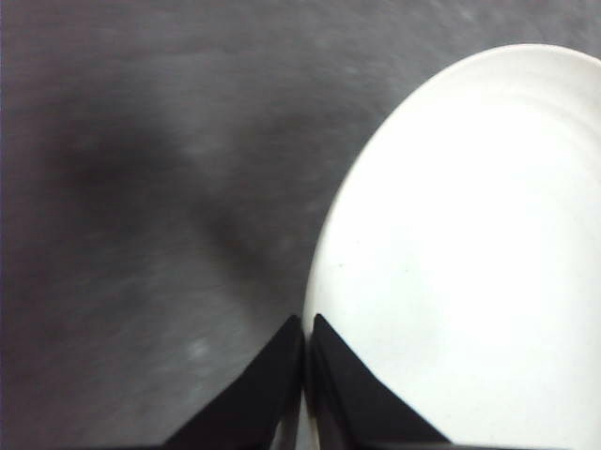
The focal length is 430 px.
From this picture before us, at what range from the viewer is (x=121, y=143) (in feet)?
0.951

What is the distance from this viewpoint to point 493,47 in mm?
449

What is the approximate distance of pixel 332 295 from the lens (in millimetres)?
132

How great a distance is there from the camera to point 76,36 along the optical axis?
11.84 inches

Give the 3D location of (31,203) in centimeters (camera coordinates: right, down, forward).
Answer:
(-16.8, -1.3, 26.1)

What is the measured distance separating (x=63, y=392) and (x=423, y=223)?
8.67 inches

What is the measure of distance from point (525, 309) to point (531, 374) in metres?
0.024

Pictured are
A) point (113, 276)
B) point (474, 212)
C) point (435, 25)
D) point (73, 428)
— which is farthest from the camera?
point (435, 25)

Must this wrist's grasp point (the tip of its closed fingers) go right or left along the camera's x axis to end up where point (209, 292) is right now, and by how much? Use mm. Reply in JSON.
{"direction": "left", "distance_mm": 65}

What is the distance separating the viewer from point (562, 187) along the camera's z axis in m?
0.174

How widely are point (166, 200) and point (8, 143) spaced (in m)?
0.099

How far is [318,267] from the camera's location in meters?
0.132

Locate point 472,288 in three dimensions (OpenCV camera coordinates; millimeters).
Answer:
(59, 23, 154)

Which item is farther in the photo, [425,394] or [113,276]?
[113,276]

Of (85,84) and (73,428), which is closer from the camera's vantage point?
(73,428)

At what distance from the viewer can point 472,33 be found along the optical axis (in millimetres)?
444

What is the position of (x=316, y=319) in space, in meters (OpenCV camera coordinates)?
(0.003, 0.026, 0.117)

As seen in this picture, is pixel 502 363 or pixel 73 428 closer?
pixel 502 363

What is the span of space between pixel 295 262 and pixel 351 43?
21.2 cm

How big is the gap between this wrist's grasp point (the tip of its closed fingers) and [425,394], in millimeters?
52

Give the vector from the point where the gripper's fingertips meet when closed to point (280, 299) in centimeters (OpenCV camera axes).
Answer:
(-2.0, 2.2, 17.1)

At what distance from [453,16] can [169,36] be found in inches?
11.34

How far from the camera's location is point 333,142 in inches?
13.71

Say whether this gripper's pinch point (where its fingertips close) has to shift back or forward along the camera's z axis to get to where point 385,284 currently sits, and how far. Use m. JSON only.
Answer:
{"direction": "forward", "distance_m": 0.018}

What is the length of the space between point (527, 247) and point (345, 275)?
79 mm

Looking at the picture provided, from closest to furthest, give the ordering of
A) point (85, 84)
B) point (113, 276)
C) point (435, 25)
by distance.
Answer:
point (113, 276)
point (85, 84)
point (435, 25)

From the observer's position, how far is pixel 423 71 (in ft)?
1.327
